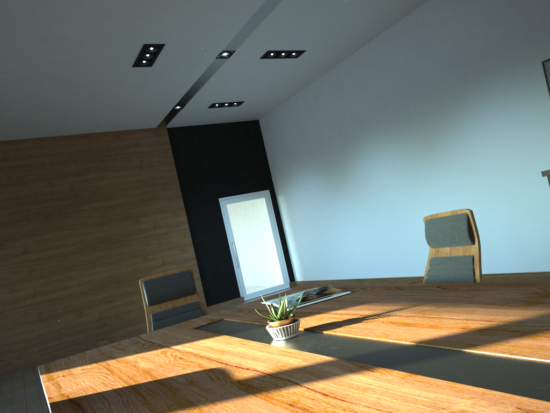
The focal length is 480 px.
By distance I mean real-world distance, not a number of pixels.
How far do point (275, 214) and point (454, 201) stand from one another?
15.1ft

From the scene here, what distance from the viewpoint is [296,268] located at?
10252mm

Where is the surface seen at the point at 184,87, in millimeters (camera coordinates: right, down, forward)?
(-1393, -2170, 7325)

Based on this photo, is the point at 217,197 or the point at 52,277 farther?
the point at 217,197

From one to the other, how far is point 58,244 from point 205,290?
2812 mm

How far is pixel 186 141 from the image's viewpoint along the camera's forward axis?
955cm

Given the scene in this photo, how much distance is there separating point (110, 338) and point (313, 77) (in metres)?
5.78

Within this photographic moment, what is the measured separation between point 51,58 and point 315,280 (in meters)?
6.19

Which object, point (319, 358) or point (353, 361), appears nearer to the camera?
point (353, 361)

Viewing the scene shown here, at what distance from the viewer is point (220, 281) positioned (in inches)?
376

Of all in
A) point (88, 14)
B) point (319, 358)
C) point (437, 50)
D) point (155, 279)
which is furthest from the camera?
point (437, 50)

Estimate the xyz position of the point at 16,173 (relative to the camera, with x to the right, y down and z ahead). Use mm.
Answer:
(-4317, -918, 7942)

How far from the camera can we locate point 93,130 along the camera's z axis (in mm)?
8467

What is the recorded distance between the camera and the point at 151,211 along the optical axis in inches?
353

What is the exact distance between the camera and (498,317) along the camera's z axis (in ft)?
5.08

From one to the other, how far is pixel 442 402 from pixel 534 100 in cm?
522

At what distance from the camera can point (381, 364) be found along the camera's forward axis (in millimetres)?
1354

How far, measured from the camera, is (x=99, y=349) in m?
2.71

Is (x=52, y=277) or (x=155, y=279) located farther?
(x=52, y=277)

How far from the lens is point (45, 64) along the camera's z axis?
5.51 metres

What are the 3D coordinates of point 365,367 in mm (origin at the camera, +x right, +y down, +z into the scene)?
(257, 393, 1351)

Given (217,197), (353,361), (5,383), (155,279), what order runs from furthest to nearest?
(217,197)
(5,383)
(155,279)
(353,361)

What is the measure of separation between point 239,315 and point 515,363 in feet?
6.06
